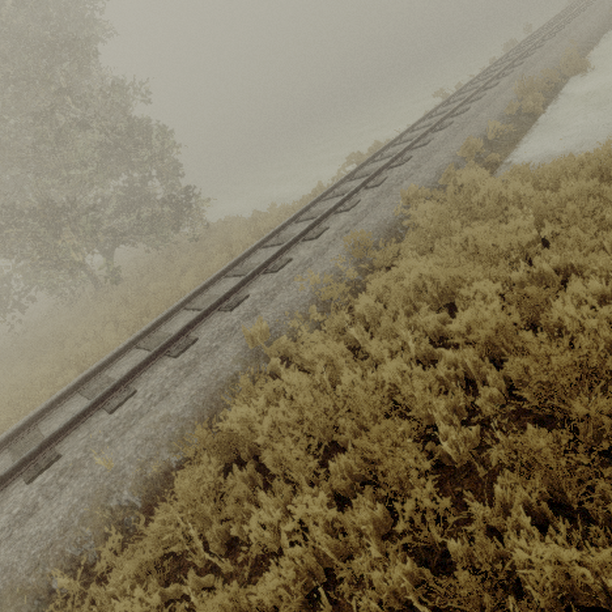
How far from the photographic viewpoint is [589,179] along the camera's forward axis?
22.7 ft

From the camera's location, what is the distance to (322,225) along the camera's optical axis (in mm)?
10345

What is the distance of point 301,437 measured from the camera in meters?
4.56

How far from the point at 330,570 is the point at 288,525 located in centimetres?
50

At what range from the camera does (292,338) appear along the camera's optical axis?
6842mm

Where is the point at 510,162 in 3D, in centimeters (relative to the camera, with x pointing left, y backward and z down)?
(-484, -1039, -347)

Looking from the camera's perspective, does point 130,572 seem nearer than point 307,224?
Yes

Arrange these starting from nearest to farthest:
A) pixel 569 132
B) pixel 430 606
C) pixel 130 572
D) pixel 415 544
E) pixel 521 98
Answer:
pixel 430 606 < pixel 415 544 < pixel 130 572 < pixel 569 132 < pixel 521 98

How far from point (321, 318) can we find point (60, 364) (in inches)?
374

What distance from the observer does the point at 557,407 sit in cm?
417

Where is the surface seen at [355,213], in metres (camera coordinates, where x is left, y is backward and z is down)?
(-1.12, -10.04, -2.22)

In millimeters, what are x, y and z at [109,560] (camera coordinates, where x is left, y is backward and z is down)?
(2101, -4413, 2681)

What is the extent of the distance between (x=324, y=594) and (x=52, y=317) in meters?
18.9

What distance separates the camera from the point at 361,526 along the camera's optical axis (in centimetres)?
370

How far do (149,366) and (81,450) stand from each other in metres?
1.77

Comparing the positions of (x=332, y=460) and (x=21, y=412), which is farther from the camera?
(x=21, y=412)

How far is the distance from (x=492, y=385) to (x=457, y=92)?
17185 millimetres

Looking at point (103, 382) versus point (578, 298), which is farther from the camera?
point (103, 382)

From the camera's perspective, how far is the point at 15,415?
959 centimetres

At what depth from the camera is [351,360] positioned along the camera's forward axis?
5682mm

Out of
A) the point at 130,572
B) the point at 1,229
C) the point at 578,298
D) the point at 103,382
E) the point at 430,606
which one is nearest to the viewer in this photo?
the point at 430,606

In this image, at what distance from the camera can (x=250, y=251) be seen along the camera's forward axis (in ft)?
35.3
